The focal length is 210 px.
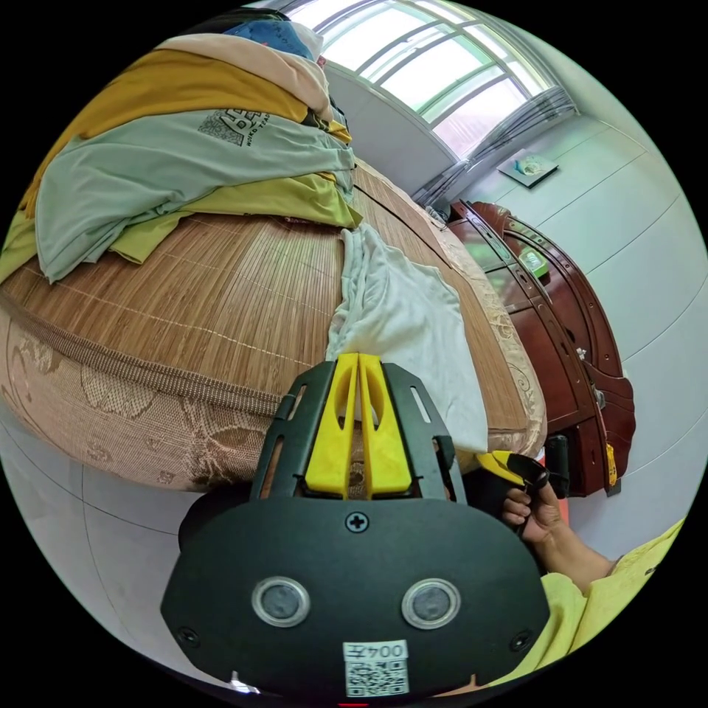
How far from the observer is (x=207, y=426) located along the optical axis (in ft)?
0.500

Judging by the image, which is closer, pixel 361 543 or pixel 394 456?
pixel 361 543

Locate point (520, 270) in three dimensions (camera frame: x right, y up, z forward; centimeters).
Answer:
(134.5, 77.0, 132.8)

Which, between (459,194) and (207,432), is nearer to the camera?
(207,432)

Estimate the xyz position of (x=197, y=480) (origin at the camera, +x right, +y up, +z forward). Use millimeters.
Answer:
(-173, -125, 161)

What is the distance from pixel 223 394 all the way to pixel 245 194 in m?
0.337

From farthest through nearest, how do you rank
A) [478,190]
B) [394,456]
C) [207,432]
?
[478,190] > [207,432] > [394,456]

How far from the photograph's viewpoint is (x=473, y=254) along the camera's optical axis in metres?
1.645

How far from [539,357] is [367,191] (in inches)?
55.89

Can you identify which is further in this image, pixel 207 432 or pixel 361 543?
pixel 207 432

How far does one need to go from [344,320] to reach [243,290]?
0.140 meters

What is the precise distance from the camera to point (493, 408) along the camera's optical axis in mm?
571

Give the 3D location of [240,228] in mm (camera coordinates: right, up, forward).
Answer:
(-191, 215, 263)

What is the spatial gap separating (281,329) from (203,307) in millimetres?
93

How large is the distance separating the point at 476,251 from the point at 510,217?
2.724 ft

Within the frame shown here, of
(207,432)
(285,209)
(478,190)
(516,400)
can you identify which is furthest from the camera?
(478,190)

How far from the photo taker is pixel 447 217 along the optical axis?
2.116 meters

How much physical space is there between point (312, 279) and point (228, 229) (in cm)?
16.2

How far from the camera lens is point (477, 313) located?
104.4cm

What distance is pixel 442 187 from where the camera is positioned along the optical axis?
2204 mm

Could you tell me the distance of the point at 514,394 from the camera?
848 millimetres

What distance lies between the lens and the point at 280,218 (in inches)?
13.34

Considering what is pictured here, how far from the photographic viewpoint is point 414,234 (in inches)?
37.37
